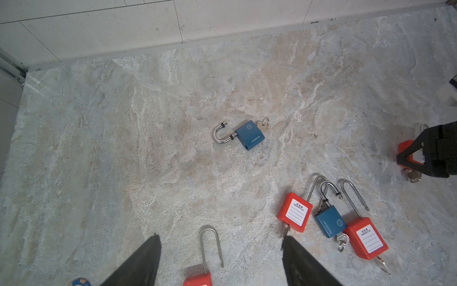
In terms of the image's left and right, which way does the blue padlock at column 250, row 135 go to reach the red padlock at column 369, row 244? right
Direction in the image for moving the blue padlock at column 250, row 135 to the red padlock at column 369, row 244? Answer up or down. down
